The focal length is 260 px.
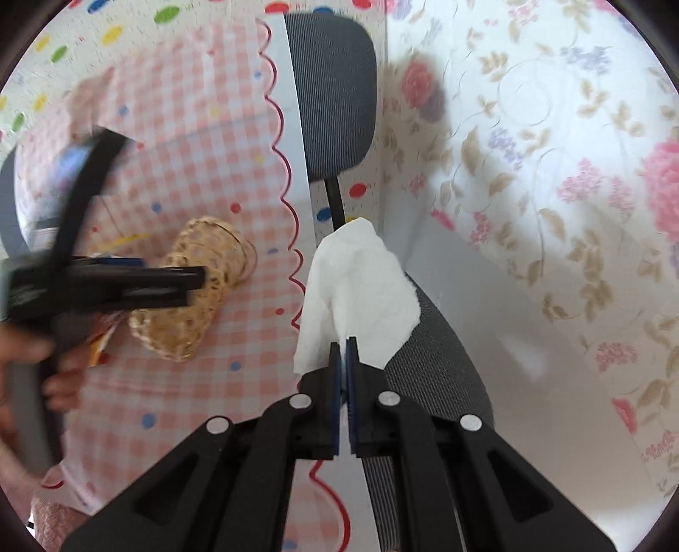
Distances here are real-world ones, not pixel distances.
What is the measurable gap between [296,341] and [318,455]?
16.1 centimetres

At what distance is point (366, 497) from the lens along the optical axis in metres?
0.124

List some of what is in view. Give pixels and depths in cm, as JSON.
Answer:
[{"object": "crumpled white paper tissue", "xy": [357, 280], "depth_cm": 14.4}]

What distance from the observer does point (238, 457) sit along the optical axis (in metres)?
0.061

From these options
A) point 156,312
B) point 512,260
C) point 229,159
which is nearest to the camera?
point 156,312

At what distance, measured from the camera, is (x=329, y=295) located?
0.137 meters

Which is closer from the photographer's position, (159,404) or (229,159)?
(159,404)

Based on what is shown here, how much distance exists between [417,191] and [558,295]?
14.35 inches

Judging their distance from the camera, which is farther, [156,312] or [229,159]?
[229,159]

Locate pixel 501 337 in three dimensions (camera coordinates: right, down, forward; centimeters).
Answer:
(29.6, 9.3, 40.2)

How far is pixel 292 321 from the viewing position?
0.802ft

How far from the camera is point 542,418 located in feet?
1.031

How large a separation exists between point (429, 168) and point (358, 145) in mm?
233

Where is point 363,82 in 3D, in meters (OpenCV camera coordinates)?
(0.032, -0.260, 0.258)

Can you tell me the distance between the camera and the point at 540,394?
319 millimetres

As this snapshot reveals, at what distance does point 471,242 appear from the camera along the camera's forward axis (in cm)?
42.5

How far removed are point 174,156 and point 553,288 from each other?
0.548 meters

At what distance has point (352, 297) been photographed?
0.139m
